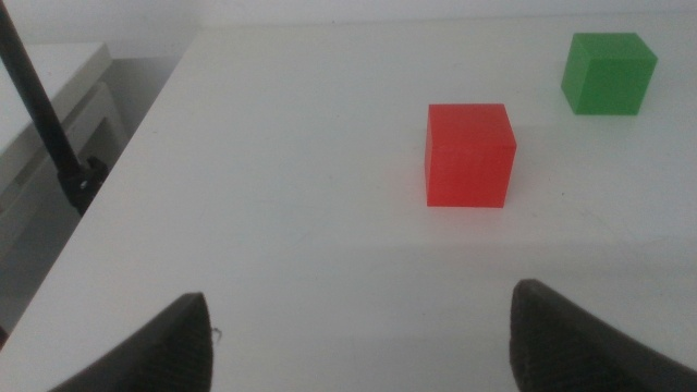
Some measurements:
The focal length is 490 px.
| fingertip centering move for the green cube at [609, 72] (centimeters; use signs: + is left and up) | (-19.5, 1.9) |
| the black pole at [43, 121] L/R of the fingertips | left |
| L/R of the red cube at [468, 155] w.r.t. gripper | right |
